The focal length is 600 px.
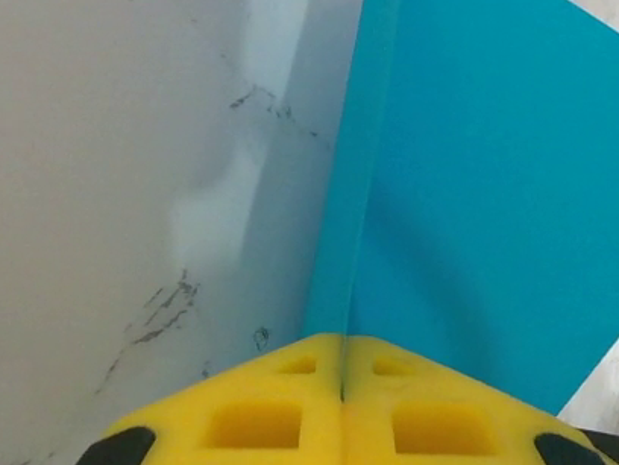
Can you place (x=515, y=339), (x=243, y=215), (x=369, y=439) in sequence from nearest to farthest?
(x=369, y=439), (x=243, y=215), (x=515, y=339)

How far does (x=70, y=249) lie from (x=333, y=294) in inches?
1.65

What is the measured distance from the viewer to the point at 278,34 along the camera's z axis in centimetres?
10.2

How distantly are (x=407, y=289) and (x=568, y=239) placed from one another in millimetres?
35

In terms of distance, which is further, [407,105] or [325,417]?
[407,105]

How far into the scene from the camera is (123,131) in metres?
0.08

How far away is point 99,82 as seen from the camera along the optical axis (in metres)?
0.08

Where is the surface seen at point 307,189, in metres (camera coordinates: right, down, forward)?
(0.000, -0.009, 0.119)

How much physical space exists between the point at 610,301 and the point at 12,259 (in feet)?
0.37

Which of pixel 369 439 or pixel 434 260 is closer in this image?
pixel 369 439

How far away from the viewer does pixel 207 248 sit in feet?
0.34

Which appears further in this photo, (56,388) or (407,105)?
(407,105)

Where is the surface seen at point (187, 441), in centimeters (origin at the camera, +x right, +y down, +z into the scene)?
(-1.3, 2.2, 6.4)

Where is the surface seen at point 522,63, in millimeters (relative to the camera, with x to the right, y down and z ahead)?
(41, -33, 111)

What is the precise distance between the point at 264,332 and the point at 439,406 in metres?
0.06

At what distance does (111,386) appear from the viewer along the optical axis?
3.73 inches

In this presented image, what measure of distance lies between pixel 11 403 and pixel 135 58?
0.05 m

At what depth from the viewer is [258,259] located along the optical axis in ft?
0.37

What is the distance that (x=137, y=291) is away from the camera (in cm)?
9.4

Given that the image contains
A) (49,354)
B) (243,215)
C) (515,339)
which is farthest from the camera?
(515,339)

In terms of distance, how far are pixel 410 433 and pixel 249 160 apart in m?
0.05

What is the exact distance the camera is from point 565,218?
0.388 ft

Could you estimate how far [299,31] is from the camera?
0.11 metres
